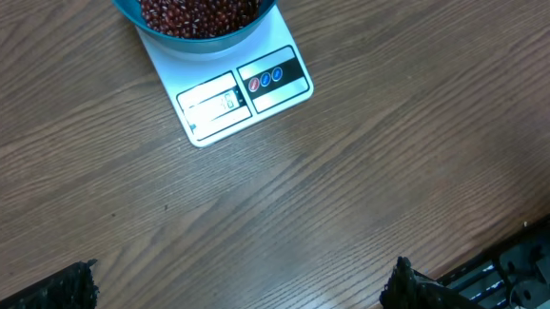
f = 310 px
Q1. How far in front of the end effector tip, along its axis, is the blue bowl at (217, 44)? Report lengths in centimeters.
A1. Close to 22.7 centimeters.

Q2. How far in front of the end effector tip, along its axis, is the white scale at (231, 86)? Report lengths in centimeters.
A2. Close to 27.5 centimeters.

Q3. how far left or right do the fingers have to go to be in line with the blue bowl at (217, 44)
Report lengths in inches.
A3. It's 1.0 inches left.

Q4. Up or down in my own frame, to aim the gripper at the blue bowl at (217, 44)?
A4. It's up.

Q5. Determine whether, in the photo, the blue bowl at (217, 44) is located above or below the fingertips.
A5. The blue bowl at (217, 44) appears above the fingertips in the photo.

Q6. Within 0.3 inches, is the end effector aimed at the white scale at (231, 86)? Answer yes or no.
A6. No

